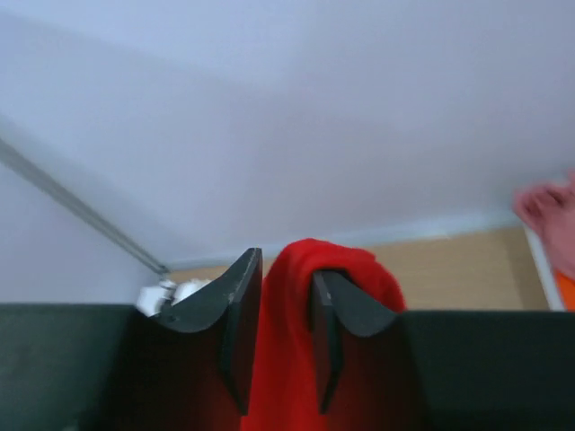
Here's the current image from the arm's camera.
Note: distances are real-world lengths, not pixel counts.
1. From point x=111, y=216, how far is point x=484, y=127?
88.5 centimetres
2. From point x=131, y=137, how far is point x=184, y=92?
18.1 centimetres
3. From point x=138, y=280, how far is point x=351, y=38?
85.2 centimetres
4. distance from camera to point x=184, y=92?
58.0 centimetres
5. Need depth of point x=158, y=58 from the camera.
53.8 centimetres
6. Which has the larger distance to the camera, point x=131, y=137 or point x=484, y=127?
Point x=131, y=137
7. How far back from the lens is point x=351, y=38?
46.5 centimetres
